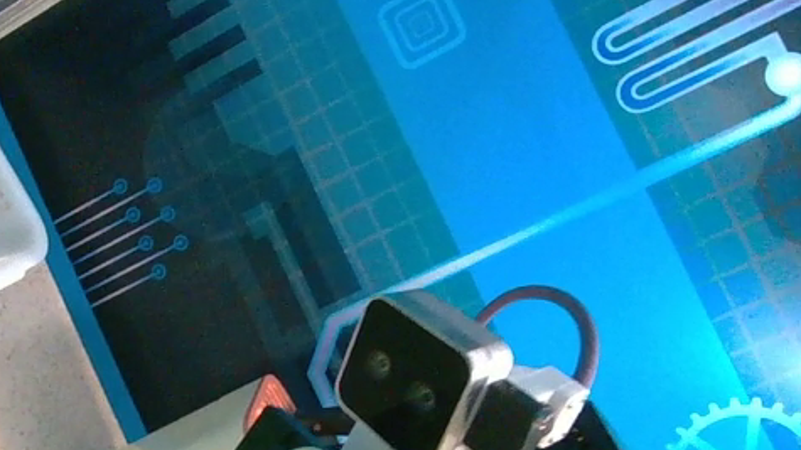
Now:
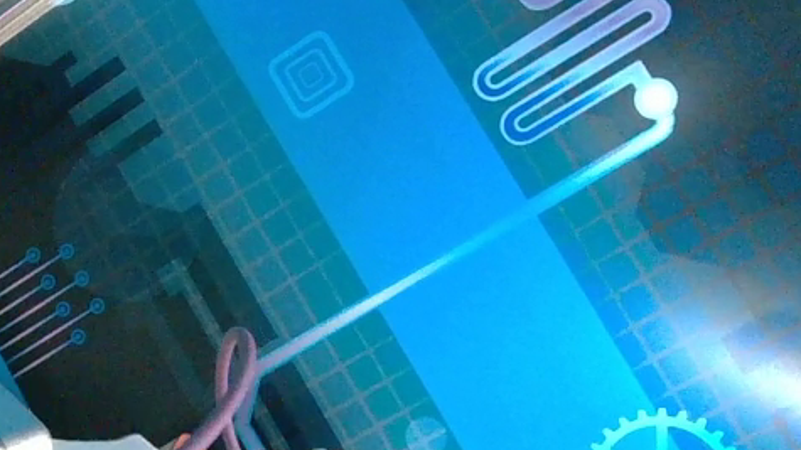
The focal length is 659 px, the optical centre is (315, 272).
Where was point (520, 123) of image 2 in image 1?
[637, 90]
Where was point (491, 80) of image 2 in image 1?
[612, 42]
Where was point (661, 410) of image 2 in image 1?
[756, 400]
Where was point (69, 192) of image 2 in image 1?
[162, 126]
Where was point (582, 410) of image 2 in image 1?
[671, 392]
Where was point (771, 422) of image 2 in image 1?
out of view
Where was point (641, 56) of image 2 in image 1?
[779, 27]
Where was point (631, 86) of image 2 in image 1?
[763, 59]
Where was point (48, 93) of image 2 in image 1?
[148, 24]
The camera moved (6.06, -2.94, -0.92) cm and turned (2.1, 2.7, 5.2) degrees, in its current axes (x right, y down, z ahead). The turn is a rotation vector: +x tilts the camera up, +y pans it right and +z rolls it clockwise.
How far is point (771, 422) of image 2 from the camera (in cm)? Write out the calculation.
Same point in image 1: out of view, so can't triangulate
Depth by eye ≈ 64.0 cm
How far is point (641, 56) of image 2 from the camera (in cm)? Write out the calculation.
Same point in image 1: (779, 27)
Lens distortion: small
Without the rotation = (779, 27) rotated by (-2.1, -2.7, -5.2) degrees = (707, 23)
Parallax in x = 707 - 641 = 66 px
Pixels from centre = 707 - 315 = 392 px
Depth = (focal length × move right - pixels from centre × move ahead) / parallax = (659 × 6.06 - 392 × (-0.92)) / 66 = (3993.54 - (-360.64)) / 66 = 4354.18 / 66 = 66.0 cm
